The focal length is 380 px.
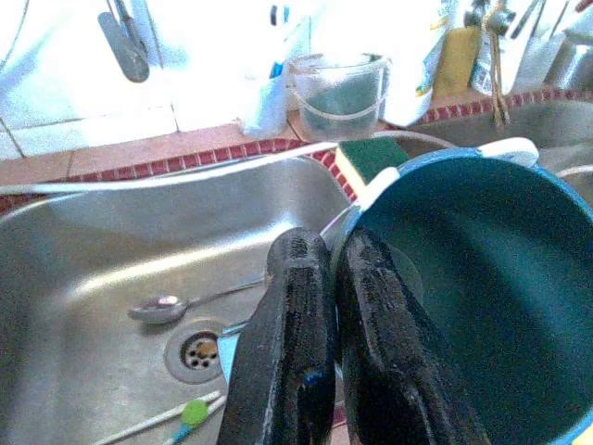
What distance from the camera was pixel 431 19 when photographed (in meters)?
0.418

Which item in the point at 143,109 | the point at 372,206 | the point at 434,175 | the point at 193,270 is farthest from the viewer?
the point at 193,270

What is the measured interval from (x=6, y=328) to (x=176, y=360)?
17.7 centimetres

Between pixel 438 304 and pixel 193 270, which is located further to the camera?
pixel 193 270

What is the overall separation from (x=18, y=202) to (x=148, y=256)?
0.522 ft

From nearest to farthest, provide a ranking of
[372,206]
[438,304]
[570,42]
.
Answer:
[372,206] < [438,304] < [570,42]

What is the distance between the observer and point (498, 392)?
95mm

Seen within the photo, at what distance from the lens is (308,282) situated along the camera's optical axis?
0.066 m

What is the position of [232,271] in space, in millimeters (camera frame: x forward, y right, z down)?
(522, -94, 70)

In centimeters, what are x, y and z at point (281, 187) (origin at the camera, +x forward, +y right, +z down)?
(49.6, -2.5, -4.4)

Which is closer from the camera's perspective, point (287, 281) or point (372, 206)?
point (287, 281)

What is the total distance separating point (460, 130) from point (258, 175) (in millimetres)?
311

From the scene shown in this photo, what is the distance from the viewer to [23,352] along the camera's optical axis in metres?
0.400

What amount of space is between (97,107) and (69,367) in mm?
309

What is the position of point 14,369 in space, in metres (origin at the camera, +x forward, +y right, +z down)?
(0.381, -0.293, 0.153)

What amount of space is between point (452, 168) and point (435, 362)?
4.7 centimetres

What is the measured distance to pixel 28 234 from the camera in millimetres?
410

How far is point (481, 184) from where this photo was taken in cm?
9.1

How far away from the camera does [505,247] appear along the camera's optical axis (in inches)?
4.19

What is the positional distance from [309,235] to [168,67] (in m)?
0.443

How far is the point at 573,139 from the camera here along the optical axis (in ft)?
1.973

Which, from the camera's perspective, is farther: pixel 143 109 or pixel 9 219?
pixel 143 109

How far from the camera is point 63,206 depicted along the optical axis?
42.0cm
